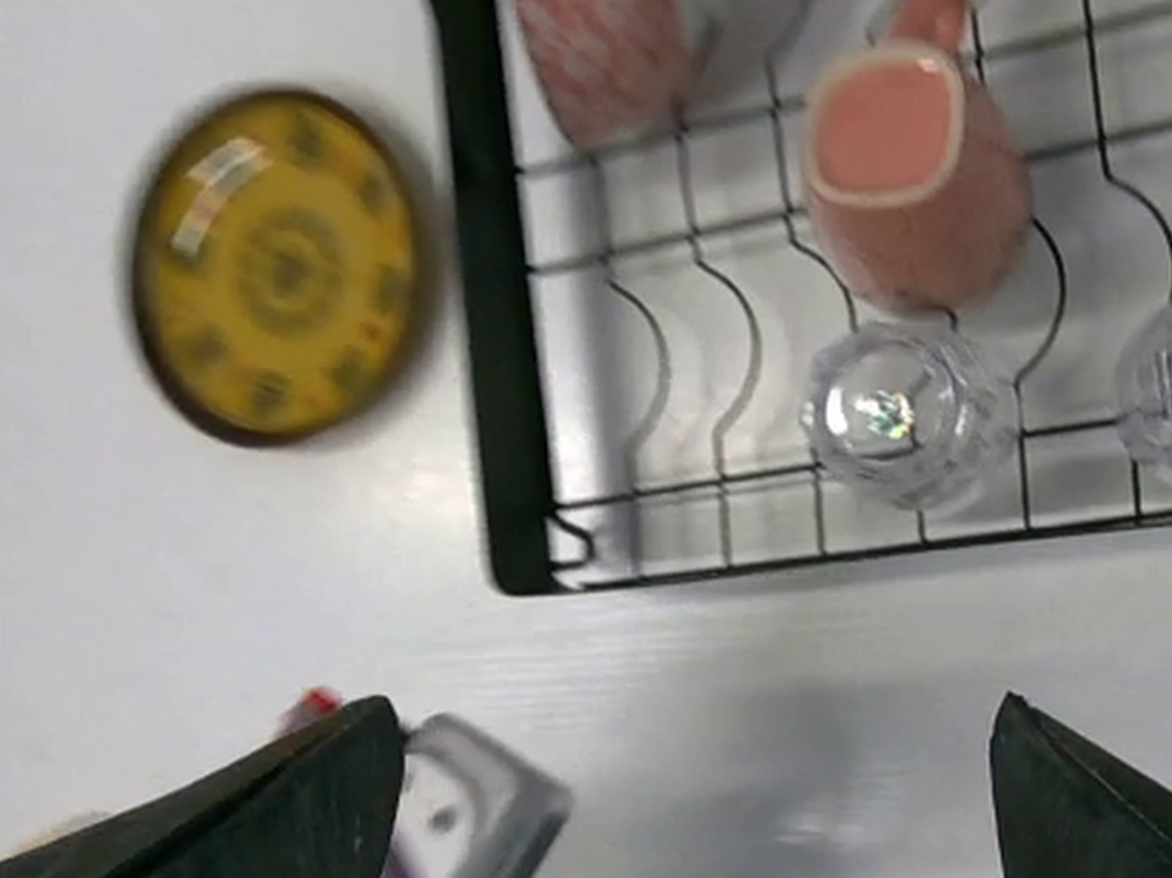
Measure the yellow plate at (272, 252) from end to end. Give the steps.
True span ≈ 14.7 cm
Edges: (273, 92), (273, 443)
Apparent span = 443 - 92 = 351 px
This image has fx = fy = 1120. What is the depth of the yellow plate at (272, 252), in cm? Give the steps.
Depth = focal length · true span / apparent span = 1120 · 14.7 / 351 = 46.9 cm
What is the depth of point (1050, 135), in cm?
37.5
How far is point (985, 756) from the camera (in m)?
0.41
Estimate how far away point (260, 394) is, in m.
0.49
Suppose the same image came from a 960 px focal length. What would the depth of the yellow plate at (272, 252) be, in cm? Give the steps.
Depth = focal length · true span / apparent span = 960 · 14.7 / 351 = 40.2 cm
